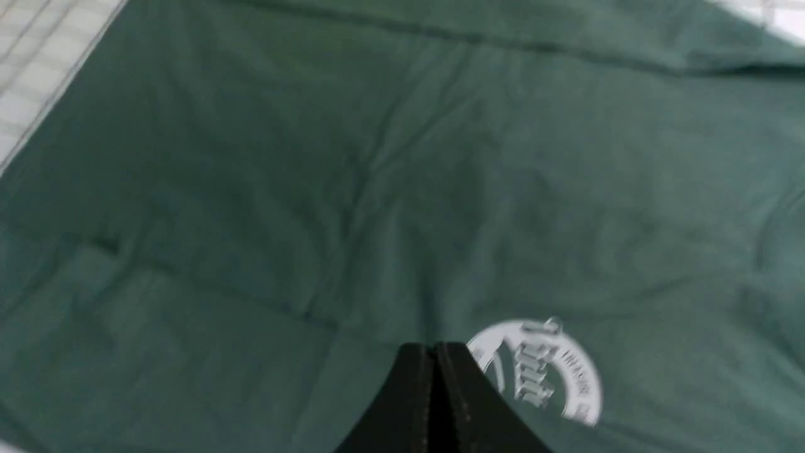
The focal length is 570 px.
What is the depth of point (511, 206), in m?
0.382
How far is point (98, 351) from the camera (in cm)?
39.5
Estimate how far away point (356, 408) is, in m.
0.342
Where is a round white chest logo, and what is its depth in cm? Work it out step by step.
Position in the image: (526, 345)
Edges: (502, 322), (583, 423)
Apparent span = √((583 − 502)² + (423 − 322)²) = 129 px
Actual span ≈ 7.2 cm
Distance from the camera = focal length × actual span / apparent span = 570 × 7.2 / 129 = 31.8 cm
